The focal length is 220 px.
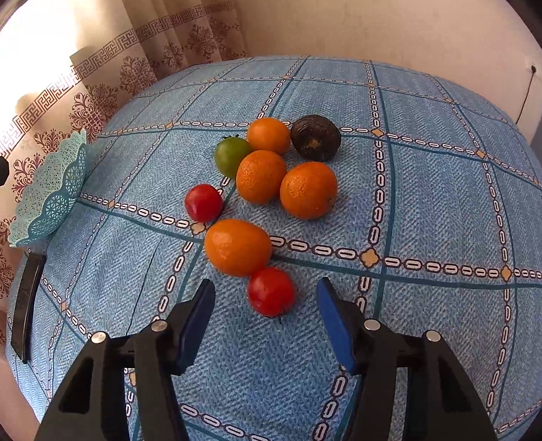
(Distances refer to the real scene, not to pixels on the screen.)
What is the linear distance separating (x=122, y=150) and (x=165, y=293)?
23.7 cm

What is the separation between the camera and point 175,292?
0.138m

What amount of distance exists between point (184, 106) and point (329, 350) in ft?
1.098

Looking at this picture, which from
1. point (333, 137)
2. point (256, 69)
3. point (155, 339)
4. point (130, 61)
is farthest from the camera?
point (130, 61)

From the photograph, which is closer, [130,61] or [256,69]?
[256,69]

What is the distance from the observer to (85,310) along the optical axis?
136mm

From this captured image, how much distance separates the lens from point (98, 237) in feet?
0.562

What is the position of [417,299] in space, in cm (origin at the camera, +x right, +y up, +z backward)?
(9.1, -4.8, -10.7)

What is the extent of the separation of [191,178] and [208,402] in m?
0.183

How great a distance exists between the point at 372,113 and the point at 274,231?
0.174 metres

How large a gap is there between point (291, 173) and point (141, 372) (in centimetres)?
12.6

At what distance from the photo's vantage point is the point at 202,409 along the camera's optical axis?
0.092 m

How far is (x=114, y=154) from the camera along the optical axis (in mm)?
254

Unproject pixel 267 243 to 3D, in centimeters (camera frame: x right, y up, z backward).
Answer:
(-0.2, -1.3, -12.4)

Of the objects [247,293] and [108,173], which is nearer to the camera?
[247,293]

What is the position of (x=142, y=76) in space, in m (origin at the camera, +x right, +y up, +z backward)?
(-0.327, 0.375, -0.402)

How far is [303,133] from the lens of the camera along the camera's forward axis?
16.3 cm

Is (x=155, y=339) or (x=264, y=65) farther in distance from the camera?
(x=264, y=65)

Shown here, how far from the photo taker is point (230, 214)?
0.165 meters

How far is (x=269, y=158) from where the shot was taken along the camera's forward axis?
0.472ft

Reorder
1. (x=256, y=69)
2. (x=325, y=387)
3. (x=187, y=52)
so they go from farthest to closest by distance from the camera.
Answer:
1. (x=187, y=52)
2. (x=256, y=69)
3. (x=325, y=387)

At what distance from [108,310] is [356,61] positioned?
511 mm

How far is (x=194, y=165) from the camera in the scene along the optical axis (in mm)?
203
